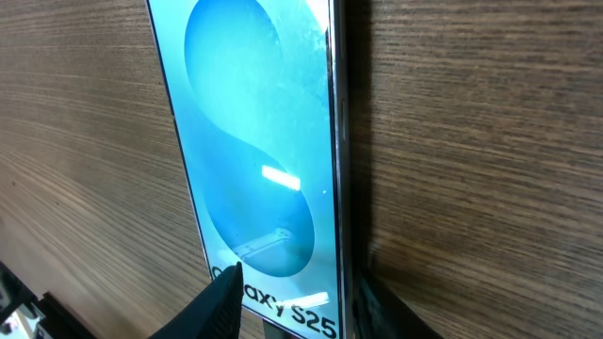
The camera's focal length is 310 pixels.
Tell me which way, left or right, the TCP should go for the phone @ column 252, row 56.
left
need the TCP aimed at the phone @ column 252, row 56, camera frame up or down?
up
Along the gripper's forward direction, how far do the fingertips have left to the phone @ column 252, row 56? In metres, please. Leave out the unit.
0.017
